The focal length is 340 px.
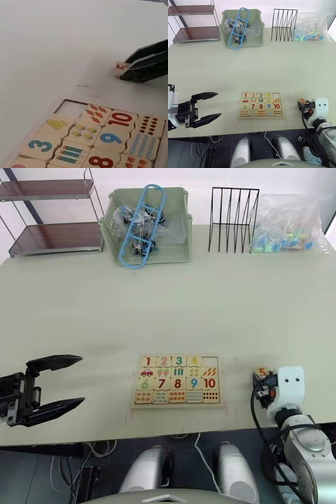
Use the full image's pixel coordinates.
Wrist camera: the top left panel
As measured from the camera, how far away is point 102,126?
34.3 cm

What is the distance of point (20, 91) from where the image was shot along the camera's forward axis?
400 millimetres

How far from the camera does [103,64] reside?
19.16 inches

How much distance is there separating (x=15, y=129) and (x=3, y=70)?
0.140 meters

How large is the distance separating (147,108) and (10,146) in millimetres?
162

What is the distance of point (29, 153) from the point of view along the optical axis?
296 mm

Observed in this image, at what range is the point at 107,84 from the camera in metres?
0.432

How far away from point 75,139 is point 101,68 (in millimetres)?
171

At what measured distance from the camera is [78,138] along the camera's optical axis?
322 mm

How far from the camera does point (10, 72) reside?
443 millimetres

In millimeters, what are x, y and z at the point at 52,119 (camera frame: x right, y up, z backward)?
(-33, -37, -349)

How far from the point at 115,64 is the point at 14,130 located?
205mm

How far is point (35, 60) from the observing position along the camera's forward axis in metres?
0.481

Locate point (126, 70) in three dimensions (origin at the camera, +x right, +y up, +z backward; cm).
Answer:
(5.5, 1.7, -45.0)

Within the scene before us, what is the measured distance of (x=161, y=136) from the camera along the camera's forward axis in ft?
1.095

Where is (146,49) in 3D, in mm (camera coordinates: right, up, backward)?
(80, 43, -447)

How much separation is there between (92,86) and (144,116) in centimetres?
8.9
